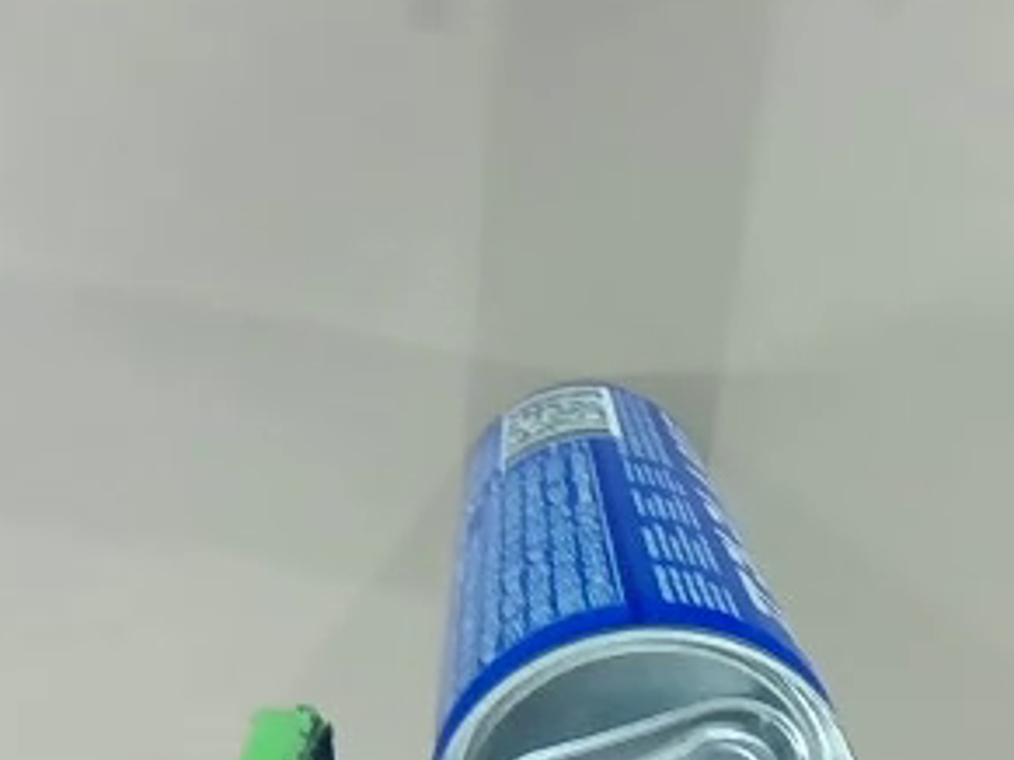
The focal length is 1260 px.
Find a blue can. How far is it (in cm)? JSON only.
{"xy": [621, 702], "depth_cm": 14.3}
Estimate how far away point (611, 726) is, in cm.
14.3
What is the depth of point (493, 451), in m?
0.240
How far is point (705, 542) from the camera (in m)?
0.174
